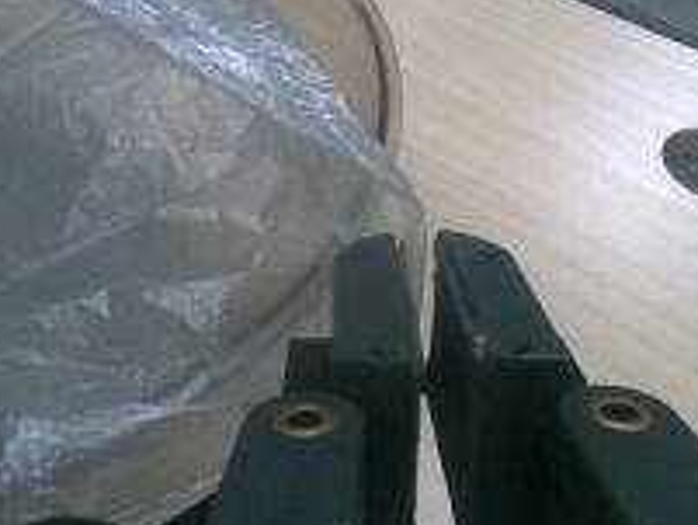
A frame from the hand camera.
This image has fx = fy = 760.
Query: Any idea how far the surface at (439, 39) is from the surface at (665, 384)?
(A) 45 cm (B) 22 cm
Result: (B)
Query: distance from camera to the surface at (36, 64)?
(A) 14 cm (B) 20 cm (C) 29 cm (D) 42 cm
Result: (A)
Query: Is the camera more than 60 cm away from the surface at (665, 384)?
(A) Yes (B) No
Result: (B)
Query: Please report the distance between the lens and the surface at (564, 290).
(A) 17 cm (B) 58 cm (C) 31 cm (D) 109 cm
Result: (C)
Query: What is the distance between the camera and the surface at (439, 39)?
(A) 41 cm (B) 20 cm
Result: (A)
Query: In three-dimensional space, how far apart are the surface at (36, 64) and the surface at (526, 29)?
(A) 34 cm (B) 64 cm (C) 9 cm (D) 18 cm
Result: (A)
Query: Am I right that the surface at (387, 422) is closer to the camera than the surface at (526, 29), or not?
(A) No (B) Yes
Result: (B)
